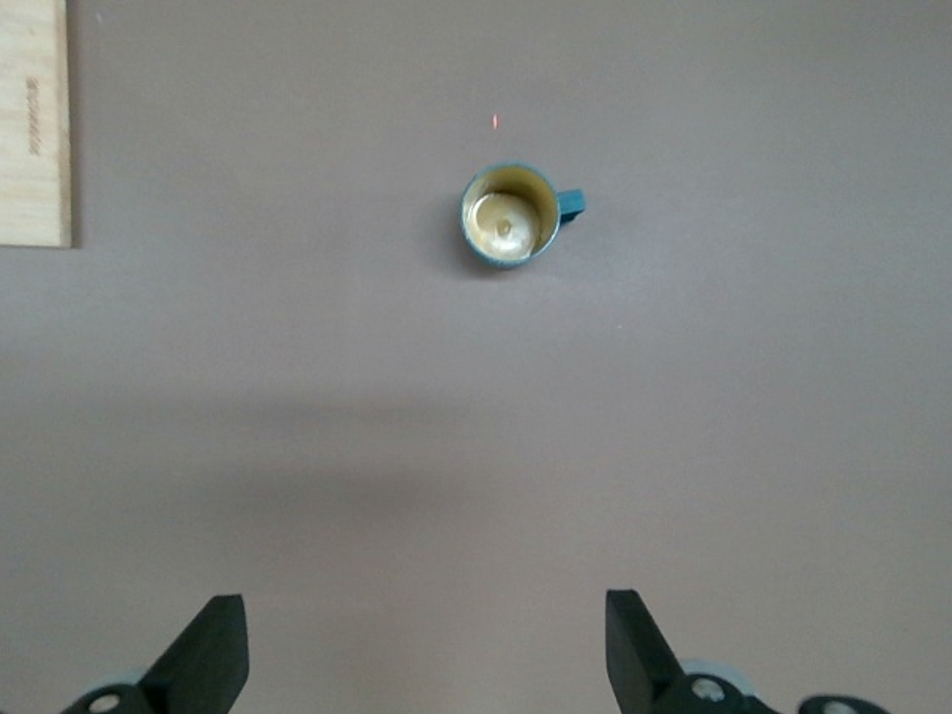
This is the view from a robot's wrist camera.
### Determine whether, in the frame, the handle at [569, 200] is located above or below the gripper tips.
above

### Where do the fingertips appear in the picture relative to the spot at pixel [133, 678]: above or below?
above

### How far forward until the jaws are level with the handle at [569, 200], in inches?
around 15.7 inches

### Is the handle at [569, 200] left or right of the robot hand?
right

